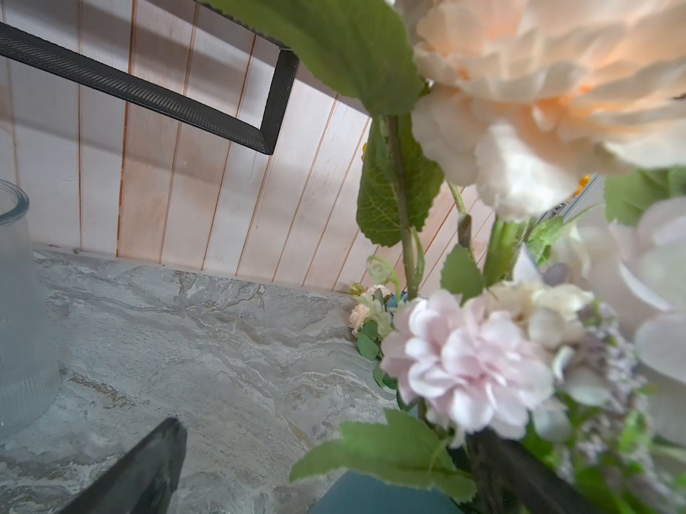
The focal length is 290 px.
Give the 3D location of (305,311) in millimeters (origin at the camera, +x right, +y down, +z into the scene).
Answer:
(-74, 98, 543)

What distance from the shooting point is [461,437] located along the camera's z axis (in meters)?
0.077

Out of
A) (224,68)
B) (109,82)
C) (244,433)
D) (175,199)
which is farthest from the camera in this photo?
(175,199)

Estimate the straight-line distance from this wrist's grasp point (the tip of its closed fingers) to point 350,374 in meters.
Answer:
0.397

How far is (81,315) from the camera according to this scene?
343 millimetres

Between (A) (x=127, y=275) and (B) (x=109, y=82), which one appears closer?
(B) (x=109, y=82)

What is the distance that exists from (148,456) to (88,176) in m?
0.492

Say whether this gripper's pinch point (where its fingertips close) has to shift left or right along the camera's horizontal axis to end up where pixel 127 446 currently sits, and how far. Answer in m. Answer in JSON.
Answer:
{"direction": "left", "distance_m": 0.204}

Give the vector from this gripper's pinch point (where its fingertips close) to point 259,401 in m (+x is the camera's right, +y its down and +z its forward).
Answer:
(-0.101, 0.122, 0.268)

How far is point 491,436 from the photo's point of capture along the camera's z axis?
82 millimetres

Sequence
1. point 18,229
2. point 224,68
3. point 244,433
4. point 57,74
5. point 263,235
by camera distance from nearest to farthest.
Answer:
point 18,229, point 57,74, point 244,433, point 224,68, point 263,235

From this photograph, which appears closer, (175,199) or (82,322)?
(82,322)

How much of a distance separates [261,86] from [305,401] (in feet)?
1.426

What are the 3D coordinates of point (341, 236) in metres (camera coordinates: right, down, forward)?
(-0.005, -0.039, 0.618)

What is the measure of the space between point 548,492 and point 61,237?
615mm

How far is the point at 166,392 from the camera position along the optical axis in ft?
1.045

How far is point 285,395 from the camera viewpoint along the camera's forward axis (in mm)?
386

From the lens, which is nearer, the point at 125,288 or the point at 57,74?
the point at 57,74

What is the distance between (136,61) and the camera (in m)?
0.364

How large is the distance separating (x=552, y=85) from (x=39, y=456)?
1.324 ft

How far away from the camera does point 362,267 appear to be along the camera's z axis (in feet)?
2.238

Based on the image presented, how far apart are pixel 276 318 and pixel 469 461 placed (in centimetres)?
43.4

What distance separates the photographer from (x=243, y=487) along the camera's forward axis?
0.923ft

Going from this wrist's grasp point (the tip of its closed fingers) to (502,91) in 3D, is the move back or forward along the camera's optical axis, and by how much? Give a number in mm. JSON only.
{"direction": "back", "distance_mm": 21}

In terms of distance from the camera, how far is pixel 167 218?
0.472m

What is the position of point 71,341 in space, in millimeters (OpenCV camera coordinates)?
(-319, 93, 315)

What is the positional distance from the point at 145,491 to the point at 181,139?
1.524 ft
